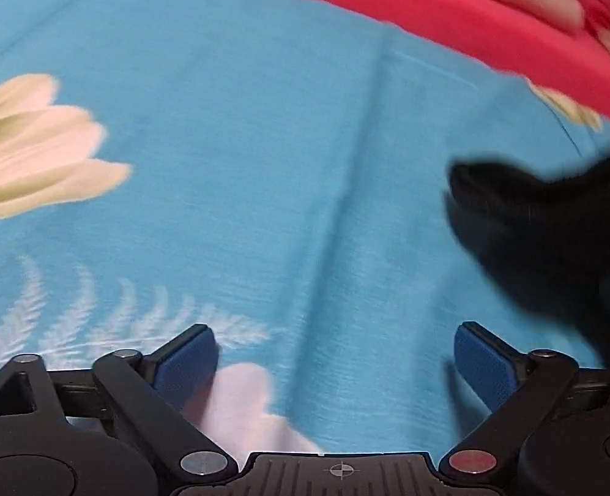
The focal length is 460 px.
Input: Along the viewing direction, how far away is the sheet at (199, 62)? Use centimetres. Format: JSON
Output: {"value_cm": 29.7}
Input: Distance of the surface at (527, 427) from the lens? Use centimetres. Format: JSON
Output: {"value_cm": 6.9}
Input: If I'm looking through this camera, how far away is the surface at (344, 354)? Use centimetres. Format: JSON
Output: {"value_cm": 17.9}
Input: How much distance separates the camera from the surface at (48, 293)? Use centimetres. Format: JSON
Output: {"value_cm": 16.6}
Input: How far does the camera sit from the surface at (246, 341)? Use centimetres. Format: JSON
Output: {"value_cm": 17.5}
